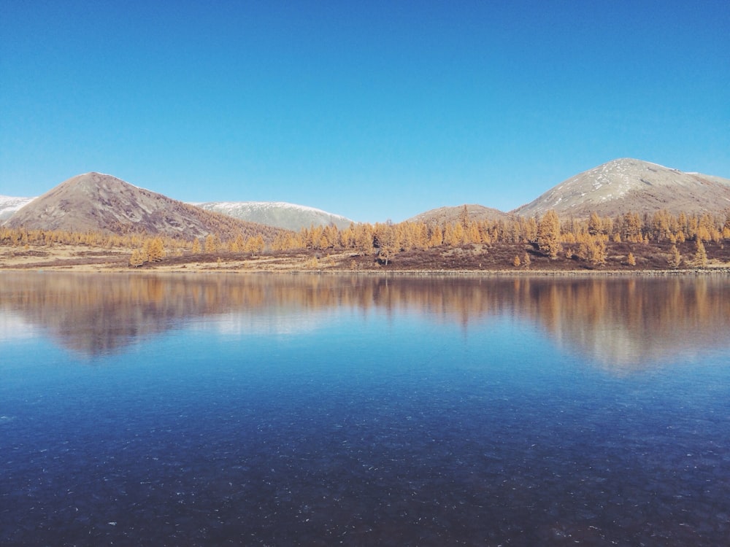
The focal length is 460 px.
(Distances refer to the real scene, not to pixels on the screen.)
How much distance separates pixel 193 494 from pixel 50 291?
264ft

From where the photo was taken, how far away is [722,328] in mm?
38594

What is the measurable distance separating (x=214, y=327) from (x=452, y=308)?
2749cm

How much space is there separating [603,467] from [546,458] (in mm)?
1597

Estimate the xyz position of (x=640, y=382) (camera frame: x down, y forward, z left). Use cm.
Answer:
(537, 2278, -1357)

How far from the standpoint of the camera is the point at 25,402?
20.5 metres

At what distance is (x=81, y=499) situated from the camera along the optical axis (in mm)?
12320

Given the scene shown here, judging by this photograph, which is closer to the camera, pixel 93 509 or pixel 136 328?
pixel 93 509

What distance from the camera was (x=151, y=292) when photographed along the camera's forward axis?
254ft

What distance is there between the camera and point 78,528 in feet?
36.4

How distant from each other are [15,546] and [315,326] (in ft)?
104

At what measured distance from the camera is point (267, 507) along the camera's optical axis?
11.9m

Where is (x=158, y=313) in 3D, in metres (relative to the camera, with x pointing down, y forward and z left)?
(4.39, 50.16, 22.36)

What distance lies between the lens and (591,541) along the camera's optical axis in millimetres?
10445

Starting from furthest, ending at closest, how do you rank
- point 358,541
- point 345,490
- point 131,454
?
point 131,454 → point 345,490 → point 358,541

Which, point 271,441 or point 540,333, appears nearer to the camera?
point 271,441

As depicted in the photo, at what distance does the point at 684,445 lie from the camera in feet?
50.8

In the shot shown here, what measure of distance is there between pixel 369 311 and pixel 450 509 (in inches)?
1636

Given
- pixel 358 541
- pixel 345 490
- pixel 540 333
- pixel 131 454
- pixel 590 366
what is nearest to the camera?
pixel 358 541

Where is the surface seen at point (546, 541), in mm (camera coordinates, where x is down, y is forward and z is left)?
(6070, 10469, -4105)

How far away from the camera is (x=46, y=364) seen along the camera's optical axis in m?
27.5

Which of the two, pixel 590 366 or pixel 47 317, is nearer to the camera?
pixel 590 366

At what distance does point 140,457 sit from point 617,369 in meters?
23.5
